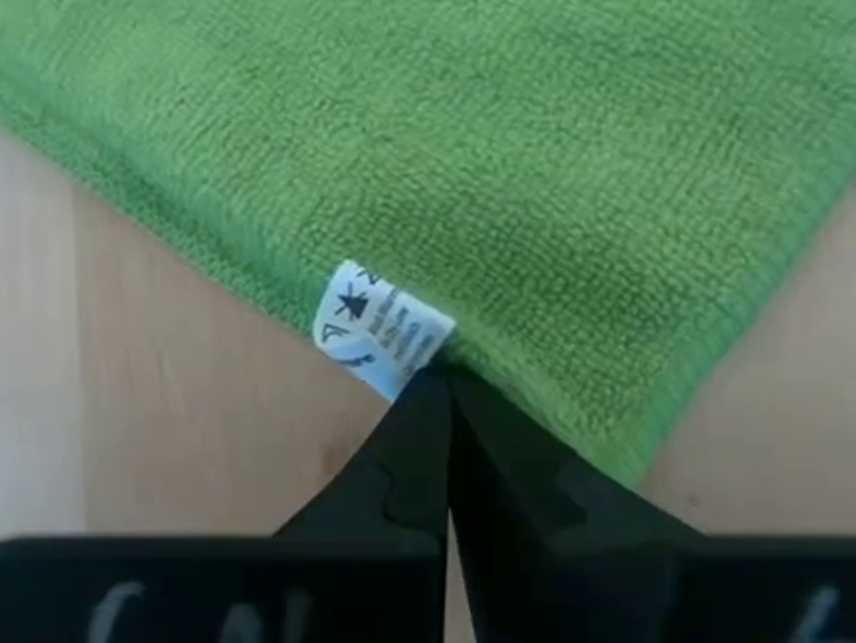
If this photo were printed across a two-page spread, which page would the green towel near (562, 123) be on, right or left?
Right.
The green towel near (562, 123) gets reached by a sideways scan starting at the image centre if the scan goes which way, left or right?
Right.
